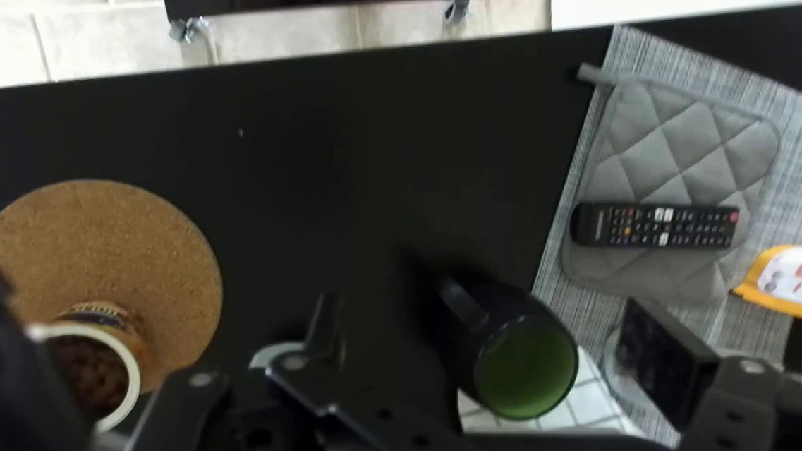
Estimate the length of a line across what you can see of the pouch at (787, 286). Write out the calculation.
Real size ≈ 7.1 cm
Edges: (780, 312), (800, 246)
Apparent size = √((800 − 780)² + (312 − 246)²) = 69 px
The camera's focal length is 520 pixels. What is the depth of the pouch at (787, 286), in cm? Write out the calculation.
Distance = focal length × real size / apparent size = 520 × 7.1 / 69 = 53.5 cm
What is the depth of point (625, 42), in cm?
46.1
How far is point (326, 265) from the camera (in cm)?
45.0
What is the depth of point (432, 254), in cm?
46.9
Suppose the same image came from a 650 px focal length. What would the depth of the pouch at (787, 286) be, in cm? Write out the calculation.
Distance = focal length × real size / apparent size = 650 × 7.1 / 69 = 66.9 cm
